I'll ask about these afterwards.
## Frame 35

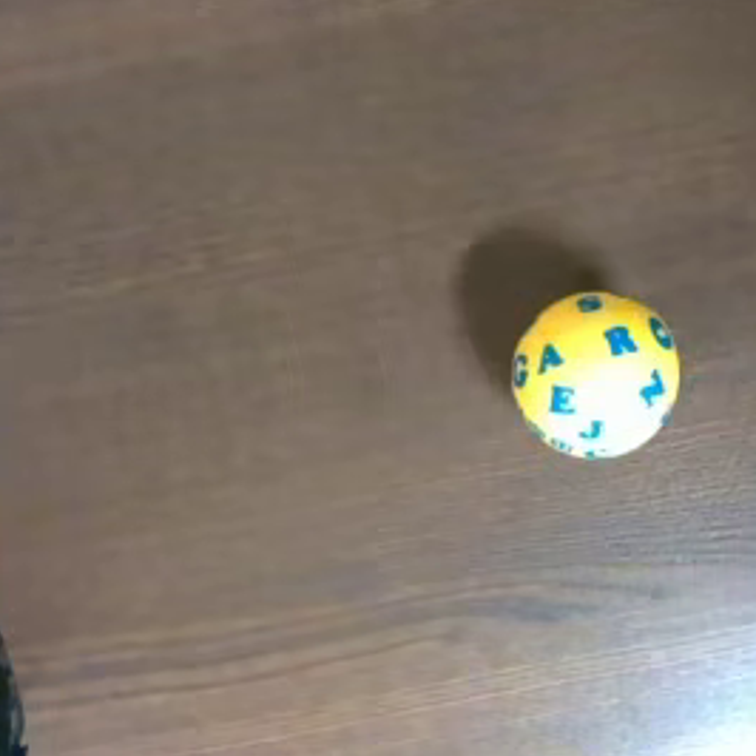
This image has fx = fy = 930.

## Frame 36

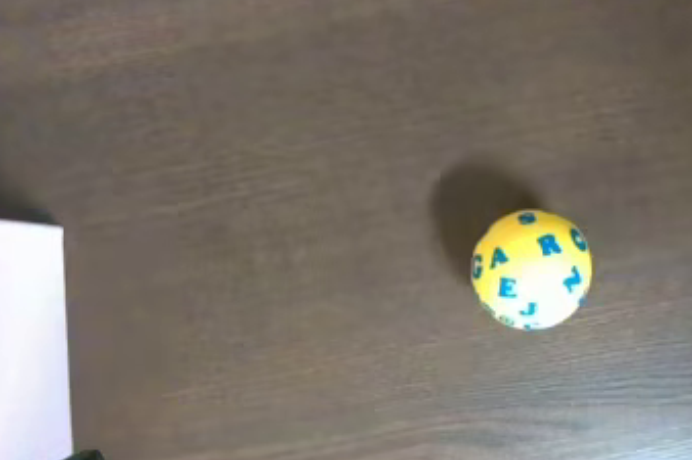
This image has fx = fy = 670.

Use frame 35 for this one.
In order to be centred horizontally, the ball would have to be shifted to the left.
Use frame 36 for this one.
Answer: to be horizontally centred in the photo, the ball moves left.
